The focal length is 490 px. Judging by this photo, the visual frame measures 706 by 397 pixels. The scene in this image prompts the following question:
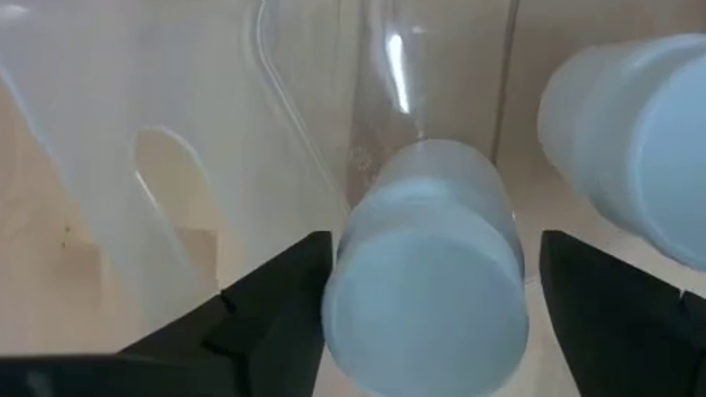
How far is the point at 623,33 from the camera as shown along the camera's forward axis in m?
0.132

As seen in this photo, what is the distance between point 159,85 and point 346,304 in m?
0.117

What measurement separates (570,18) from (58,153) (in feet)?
0.571

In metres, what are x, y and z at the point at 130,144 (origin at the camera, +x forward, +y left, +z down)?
(0.173, 0.074, -0.019)

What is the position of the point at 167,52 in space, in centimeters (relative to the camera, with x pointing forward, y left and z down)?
(16.3, 5.9, -4.7)

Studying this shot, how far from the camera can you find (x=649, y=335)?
6.7 centimetres

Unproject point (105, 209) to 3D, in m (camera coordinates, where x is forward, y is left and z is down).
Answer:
(0.182, 0.086, 0.003)

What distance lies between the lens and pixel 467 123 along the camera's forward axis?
5.82 inches

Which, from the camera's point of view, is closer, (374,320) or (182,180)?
(374,320)

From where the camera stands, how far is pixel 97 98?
0.564 feet

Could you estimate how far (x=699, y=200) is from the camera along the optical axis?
71 millimetres

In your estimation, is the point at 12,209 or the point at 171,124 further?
the point at 12,209

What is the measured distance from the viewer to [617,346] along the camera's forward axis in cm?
7.5

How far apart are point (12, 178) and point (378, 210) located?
158 mm

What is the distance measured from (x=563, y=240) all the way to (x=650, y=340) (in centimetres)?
3.1

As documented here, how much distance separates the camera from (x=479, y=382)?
0.083 metres

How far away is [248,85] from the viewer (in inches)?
6.28

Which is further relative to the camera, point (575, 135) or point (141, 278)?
point (141, 278)

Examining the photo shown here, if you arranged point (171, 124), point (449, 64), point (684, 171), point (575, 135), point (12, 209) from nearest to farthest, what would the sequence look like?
point (684, 171), point (575, 135), point (449, 64), point (171, 124), point (12, 209)

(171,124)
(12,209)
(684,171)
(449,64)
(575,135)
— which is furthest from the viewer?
(12,209)

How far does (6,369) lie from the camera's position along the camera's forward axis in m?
0.037

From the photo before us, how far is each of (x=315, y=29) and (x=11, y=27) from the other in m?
0.104

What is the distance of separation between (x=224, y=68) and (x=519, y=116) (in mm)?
94
